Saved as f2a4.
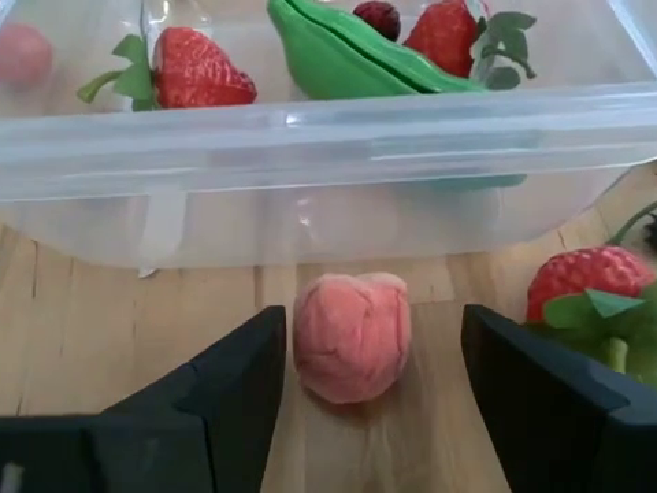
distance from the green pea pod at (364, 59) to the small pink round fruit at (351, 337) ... 3.2 inches
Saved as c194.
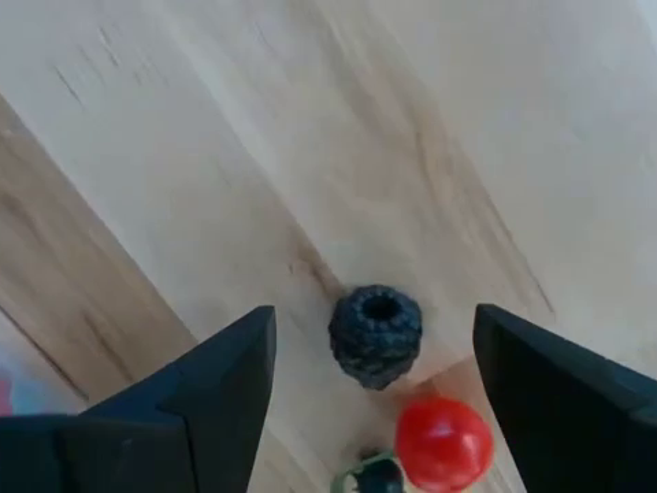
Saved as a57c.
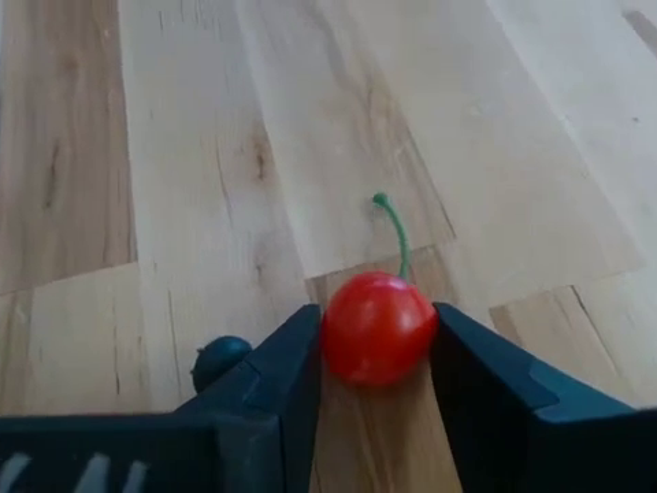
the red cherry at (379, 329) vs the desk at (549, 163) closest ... The red cherry
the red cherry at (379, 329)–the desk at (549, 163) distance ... 3.2 inches
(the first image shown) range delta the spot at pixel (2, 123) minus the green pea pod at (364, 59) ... -2.3 inches
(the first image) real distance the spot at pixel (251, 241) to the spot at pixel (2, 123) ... 2.3 inches
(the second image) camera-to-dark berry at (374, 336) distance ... 4.2 inches
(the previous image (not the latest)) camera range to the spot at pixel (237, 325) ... 3.7 inches
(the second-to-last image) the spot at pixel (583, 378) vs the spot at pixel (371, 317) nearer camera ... The spot at pixel (583, 378)
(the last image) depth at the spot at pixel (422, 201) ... 5.1 inches
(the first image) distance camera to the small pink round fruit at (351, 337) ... 3.7 inches
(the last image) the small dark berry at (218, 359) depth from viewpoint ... 4.0 inches
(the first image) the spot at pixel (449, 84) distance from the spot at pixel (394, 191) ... 1.9 inches
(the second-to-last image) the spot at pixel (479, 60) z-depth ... 3.9 inches
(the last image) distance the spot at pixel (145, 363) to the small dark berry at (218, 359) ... 1.0 inches
